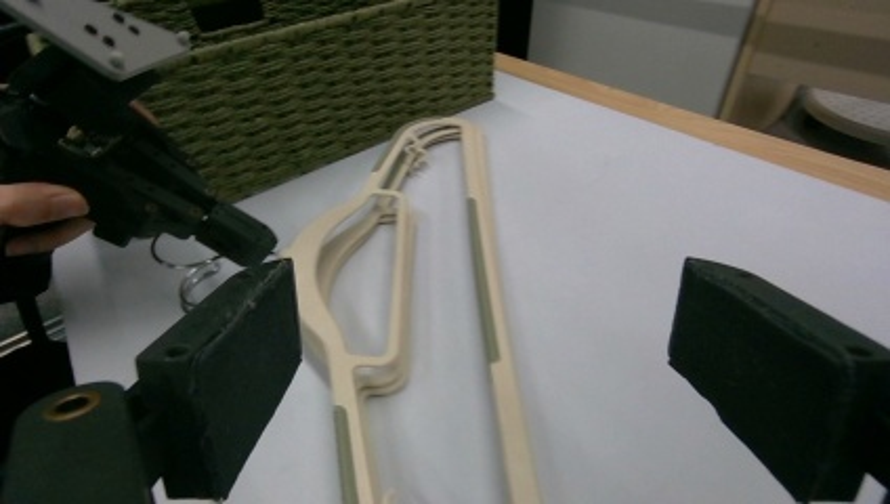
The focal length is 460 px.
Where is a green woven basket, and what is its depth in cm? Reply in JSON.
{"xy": [294, 89], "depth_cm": 36.8}
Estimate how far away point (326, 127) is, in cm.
40.1
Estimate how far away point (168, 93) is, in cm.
31.6
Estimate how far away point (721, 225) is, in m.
0.32
